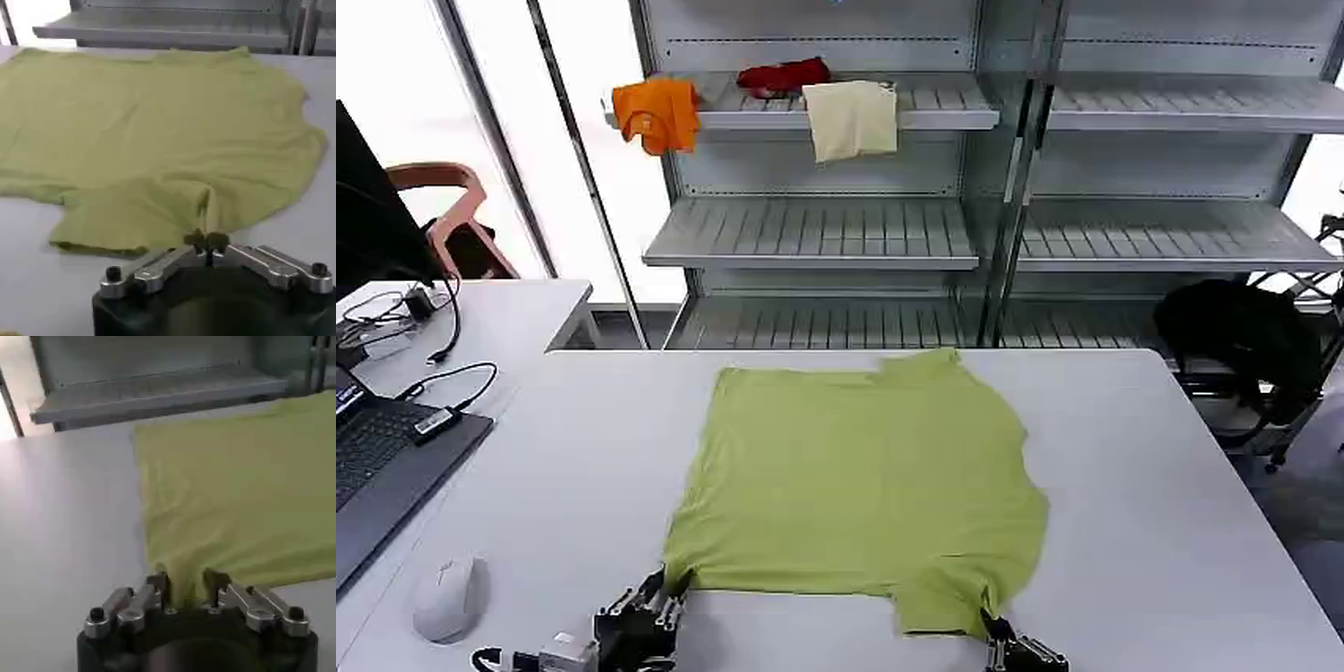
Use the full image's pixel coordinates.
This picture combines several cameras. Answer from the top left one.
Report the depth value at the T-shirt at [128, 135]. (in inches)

14.6 in.

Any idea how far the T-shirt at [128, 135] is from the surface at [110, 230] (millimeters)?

That's roughly 151 mm.

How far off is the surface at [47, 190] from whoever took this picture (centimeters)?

Its depth is about 29.5 cm.

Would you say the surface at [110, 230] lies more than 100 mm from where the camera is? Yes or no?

yes

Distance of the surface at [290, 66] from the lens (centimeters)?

Its depth is about 55.3 cm.

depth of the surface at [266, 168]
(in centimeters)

About 30.4 cm.

